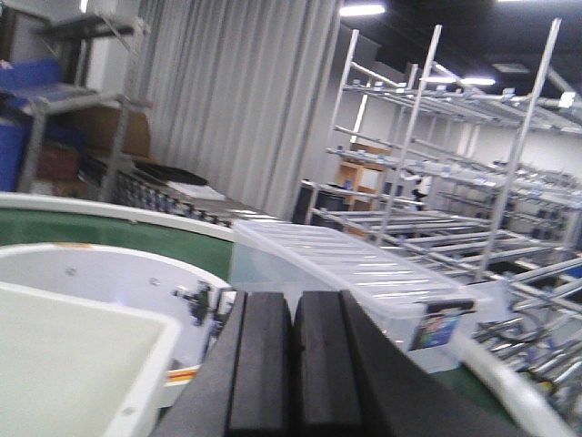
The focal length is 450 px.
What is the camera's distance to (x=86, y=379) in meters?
0.411

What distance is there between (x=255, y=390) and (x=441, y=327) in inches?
36.04

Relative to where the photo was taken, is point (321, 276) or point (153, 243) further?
point (153, 243)

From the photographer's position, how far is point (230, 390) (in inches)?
3.22

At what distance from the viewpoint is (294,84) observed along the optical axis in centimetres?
307.6

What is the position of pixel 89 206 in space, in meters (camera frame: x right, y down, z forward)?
(-0.769, 0.010, 1.728)

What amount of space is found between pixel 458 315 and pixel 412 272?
18.1 cm

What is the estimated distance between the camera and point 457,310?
0.934 m

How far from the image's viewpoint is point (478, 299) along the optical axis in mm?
977

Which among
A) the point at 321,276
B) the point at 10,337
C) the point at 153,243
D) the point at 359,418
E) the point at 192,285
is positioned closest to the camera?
the point at 359,418

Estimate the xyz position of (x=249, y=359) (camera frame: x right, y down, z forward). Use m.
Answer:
(-0.008, 0.031, 0.091)

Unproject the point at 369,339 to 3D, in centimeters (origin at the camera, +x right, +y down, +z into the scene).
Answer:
(1.7, 2.9, 9.5)

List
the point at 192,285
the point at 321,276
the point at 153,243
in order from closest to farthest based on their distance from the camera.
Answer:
1. the point at 321,276
2. the point at 192,285
3. the point at 153,243

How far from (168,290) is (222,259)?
1.256ft

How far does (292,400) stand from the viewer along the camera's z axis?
0.081m

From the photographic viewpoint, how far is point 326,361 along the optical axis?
0.090 metres

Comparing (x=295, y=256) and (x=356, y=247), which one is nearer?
(x=295, y=256)

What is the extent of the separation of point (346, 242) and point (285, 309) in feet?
3.877

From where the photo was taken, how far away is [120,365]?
0.414m

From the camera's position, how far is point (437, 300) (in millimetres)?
888

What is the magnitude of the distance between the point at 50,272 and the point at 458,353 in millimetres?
901

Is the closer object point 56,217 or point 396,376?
point 396,376

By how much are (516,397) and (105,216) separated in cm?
152.6
